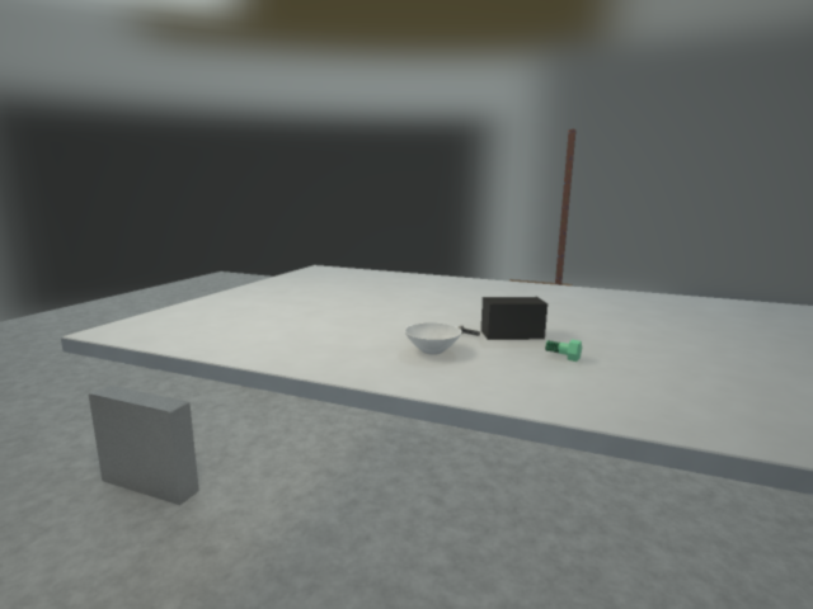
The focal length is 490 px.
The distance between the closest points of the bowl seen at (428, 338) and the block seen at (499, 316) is 74 mm.
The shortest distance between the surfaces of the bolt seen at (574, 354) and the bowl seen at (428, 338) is 141 mm.
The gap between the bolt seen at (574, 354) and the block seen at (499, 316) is 71 mm.
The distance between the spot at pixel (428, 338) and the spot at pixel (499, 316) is 138 mm.
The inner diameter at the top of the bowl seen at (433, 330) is 93 mm.
